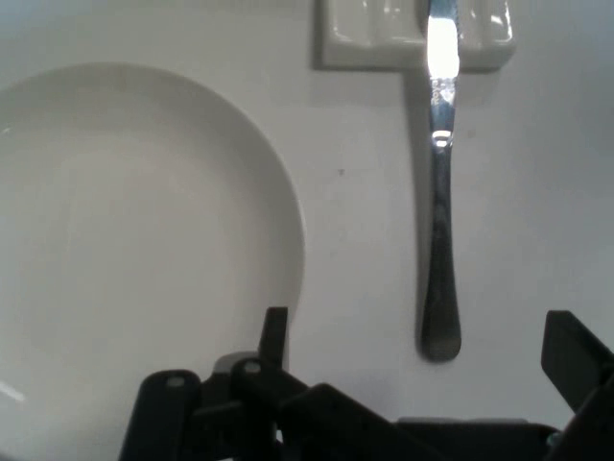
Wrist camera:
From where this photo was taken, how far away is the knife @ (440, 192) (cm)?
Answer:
30.2 centimeters
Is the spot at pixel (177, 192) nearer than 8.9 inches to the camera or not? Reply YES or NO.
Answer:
NO
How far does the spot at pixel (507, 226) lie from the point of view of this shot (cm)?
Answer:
31.3 centimeters
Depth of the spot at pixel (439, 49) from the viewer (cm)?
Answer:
30.8 centimeters
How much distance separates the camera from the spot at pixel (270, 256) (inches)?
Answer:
11.0 inches
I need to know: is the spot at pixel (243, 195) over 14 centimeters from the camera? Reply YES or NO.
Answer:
YES
